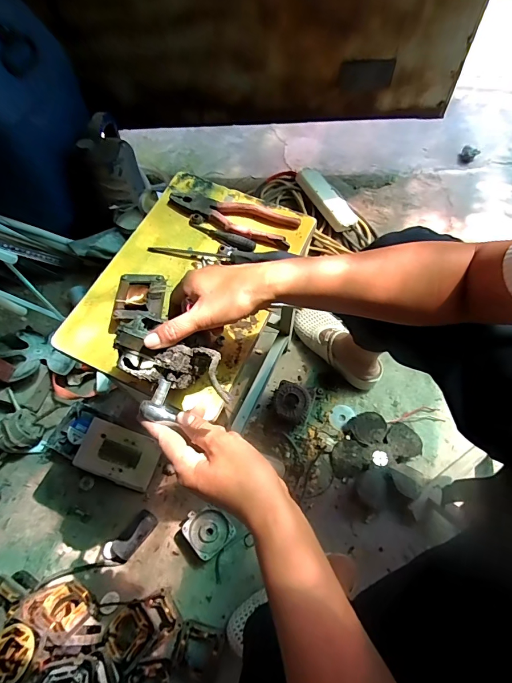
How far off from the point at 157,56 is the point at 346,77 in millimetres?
482

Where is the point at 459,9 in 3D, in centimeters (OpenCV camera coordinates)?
(45.8, -74.8, 85.1)

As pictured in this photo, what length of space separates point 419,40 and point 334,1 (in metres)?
0.237

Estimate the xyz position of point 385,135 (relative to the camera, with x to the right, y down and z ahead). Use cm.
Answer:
(43.3, -68.9, 126.6)

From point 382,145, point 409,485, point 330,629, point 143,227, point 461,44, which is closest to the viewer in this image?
point 330,629

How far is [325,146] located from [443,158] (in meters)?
0.391

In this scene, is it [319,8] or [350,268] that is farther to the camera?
[319,8]

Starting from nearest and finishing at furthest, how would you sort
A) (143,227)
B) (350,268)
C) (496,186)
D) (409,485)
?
(350,268), (143,227), (409,485), (496,186)

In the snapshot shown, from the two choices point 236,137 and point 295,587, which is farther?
point 236,137

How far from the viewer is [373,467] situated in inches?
30.91

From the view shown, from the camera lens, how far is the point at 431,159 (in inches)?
49.33

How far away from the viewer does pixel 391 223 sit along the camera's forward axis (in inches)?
43.34

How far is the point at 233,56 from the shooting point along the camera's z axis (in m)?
0.928

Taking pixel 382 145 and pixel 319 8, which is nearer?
pixel 319 8

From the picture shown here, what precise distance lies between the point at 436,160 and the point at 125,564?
1439 mm

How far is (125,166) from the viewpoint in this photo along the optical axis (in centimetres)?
94.0

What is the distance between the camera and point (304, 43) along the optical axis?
2.959 ft

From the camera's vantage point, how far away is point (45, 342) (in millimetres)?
935

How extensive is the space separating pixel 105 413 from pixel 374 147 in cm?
117.0

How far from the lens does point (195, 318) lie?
0.359 meters

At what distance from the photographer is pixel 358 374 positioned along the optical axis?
84.4cm

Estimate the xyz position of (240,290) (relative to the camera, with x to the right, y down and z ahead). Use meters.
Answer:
(-0.015, -0.048, 0.355)

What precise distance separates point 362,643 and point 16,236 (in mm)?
1040
